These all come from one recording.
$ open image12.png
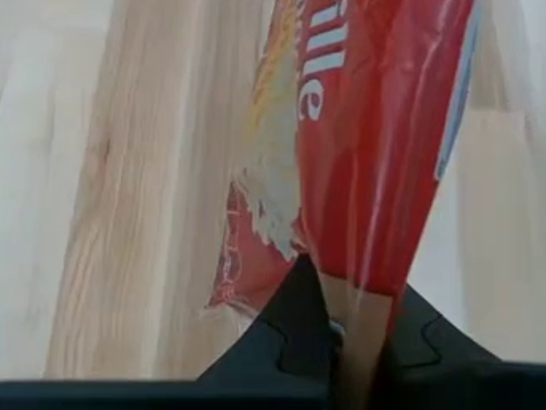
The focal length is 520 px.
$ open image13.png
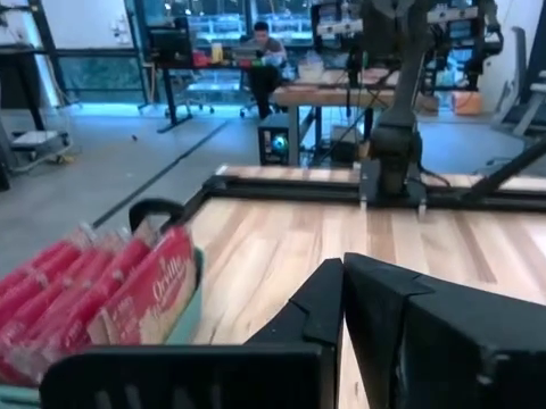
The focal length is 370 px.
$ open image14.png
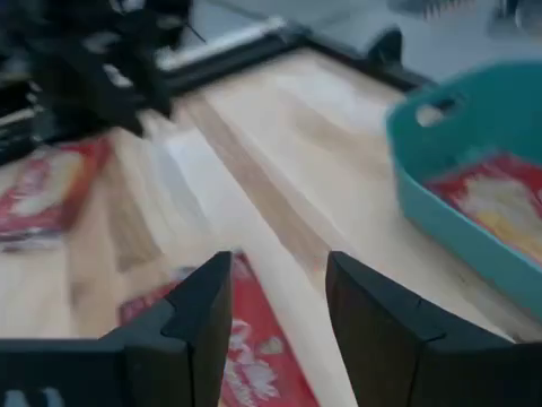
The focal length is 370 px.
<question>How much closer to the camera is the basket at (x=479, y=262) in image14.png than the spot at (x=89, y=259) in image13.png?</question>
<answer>0.146 m.</answer>
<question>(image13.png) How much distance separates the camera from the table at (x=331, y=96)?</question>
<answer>1.938 m.</answer>
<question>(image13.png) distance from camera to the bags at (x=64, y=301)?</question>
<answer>0.323 m.</answer>
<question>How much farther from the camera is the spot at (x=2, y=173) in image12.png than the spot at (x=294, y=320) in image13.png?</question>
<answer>0.164 m.</answer>
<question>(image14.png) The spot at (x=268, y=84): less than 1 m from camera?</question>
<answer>Yes.</answer>
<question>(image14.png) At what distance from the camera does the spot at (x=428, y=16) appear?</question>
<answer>2.881 m.</answer>
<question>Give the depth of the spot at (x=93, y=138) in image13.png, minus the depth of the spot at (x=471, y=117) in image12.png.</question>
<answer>4.035 m.</answer>
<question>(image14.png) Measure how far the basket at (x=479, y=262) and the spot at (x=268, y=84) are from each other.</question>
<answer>0.367 m.</answer>
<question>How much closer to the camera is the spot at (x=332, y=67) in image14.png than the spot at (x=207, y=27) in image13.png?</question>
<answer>3.278 m.</answer>
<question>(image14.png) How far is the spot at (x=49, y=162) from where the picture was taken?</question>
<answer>0.425 m.</answer>
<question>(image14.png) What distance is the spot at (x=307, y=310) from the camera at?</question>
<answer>0.250 m.</answer>
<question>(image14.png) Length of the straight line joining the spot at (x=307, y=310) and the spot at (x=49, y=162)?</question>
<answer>0.362 m.</answer>
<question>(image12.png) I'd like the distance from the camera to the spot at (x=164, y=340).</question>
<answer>0.214 m.</answer>
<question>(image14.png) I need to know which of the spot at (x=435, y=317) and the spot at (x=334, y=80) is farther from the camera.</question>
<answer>The spot at (x=334, y=80).</answer>
